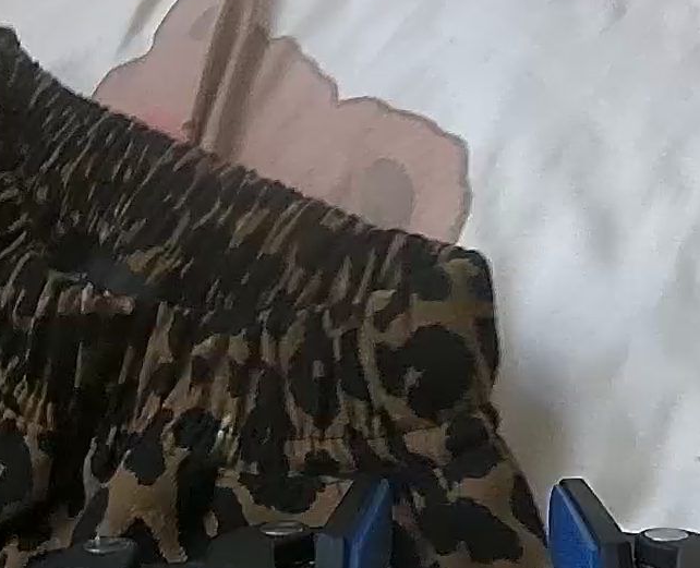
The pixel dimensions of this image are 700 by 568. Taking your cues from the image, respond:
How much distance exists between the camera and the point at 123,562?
0.299ft

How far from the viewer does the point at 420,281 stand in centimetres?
19.0

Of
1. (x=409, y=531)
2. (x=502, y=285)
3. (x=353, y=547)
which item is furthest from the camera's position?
(x=502, y=285)

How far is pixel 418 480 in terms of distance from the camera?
0.170 metres

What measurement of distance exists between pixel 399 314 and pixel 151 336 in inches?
3.03

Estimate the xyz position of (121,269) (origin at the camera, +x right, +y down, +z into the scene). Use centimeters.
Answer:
(-7.0, -0.5, 23.9)

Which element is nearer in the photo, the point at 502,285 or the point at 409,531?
the point at 409,531

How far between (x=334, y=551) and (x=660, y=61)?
231 millimetres

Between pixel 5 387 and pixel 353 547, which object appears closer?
pixel 353 547

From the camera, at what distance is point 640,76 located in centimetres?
26.3

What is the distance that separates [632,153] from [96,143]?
0.179m

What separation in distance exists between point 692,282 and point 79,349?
0.580 ft

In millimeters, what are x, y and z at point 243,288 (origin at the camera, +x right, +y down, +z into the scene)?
(-30, 1, 227)

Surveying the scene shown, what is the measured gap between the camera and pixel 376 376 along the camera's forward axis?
185 millimetres

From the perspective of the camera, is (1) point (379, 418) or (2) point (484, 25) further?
(2) point (484, 25)

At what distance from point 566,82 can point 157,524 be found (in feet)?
0.634

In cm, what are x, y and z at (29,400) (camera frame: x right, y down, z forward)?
(-9.2, 3.2, 21.7)

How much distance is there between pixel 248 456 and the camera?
186 mm

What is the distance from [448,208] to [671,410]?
94 mm

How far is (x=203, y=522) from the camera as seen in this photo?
183 millimetres

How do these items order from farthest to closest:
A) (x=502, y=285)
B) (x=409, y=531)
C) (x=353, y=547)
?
(x=502, y=285), (x=409, y=531), (x=353, y=547)

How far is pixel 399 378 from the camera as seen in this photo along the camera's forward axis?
183mm

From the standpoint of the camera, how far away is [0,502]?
0.191 metres
